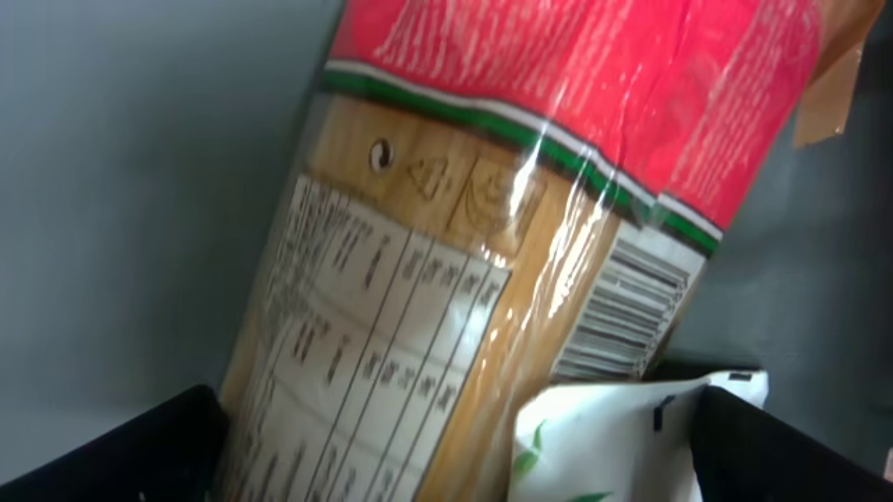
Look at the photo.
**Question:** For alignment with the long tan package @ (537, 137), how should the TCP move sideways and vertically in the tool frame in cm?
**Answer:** To face the long tan package @ (537, 137) head-on, the hand should translate 1.2 cm right and 6.0 cm up.

